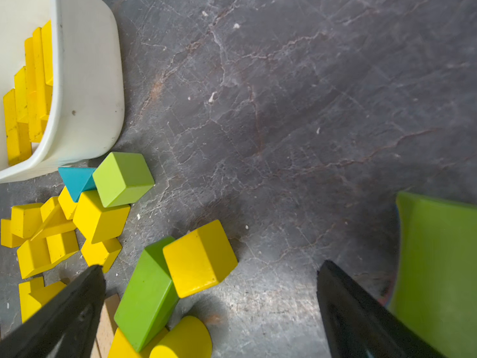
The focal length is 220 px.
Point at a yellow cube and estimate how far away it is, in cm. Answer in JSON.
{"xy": [199, 257], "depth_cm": 12.3}
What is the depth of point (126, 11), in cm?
20.6
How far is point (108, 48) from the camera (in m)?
0.18
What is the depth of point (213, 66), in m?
0.16
